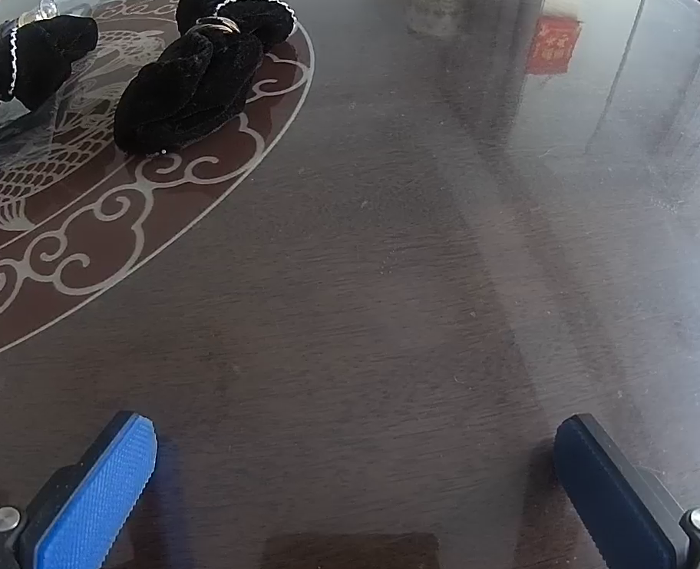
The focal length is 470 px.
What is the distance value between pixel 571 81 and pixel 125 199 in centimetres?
22.8

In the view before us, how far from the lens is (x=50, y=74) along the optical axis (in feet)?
0.593

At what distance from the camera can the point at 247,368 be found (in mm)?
127

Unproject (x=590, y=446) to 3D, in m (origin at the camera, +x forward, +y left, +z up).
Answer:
(0.093, -0.055, -0.037)

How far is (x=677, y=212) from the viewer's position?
0.164 metres

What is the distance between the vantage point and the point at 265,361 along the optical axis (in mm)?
128

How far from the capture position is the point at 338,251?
151 millimetres

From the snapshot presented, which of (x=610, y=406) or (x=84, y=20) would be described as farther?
(x=84, y=20)

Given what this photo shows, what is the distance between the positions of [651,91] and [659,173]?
86 millimetres

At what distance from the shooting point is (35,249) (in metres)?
0.153

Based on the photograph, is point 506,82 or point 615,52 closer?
point 506,82

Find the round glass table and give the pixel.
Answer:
(498, 216)

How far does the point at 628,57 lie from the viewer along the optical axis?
24.7 cm

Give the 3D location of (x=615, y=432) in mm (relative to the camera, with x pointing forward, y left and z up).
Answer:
(114, -75, -42)

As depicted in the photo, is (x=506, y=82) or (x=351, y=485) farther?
(x=506, y=82)

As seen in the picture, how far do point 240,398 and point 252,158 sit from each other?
0.319ft

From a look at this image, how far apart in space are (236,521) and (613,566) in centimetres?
8.7

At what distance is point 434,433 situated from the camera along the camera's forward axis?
117 mm
